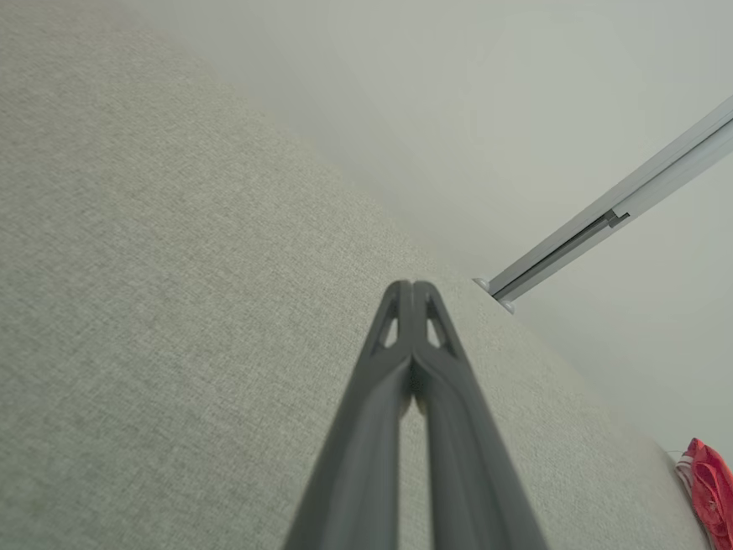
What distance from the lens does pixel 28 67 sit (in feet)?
0.872

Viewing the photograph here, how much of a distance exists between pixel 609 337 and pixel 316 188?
682 millimetres

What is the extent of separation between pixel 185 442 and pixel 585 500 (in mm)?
310

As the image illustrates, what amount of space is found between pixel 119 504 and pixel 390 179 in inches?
24.99

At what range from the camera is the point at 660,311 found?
2.305 ft

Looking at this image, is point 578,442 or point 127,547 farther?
point 578,442

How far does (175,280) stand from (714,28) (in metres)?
0.698

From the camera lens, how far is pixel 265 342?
0.777 ft

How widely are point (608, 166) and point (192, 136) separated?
1.934 ft

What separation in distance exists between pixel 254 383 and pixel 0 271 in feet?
0.377

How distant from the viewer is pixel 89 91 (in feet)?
0.929

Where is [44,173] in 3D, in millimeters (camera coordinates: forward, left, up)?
(225, 162, 52)

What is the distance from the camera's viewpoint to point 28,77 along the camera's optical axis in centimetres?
26.0

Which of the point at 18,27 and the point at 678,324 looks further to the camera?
the point at 678,324

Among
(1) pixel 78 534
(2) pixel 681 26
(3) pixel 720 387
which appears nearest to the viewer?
(1) pixel 78 534

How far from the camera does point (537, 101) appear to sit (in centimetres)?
58.9

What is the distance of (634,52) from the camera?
516 millimetres

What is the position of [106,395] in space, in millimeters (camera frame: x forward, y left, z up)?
(180, 104, -48)

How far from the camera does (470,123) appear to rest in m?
0.637

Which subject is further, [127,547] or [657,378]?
[657,378]

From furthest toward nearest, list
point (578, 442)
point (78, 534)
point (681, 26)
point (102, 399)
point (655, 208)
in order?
point (655, 208), point (681, 26), point (578, 442), point (102, 399), point (78, 534)

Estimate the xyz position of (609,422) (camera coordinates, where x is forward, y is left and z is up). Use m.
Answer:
(0.444, -0.280, -0.172)

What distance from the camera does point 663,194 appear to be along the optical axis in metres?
0.600
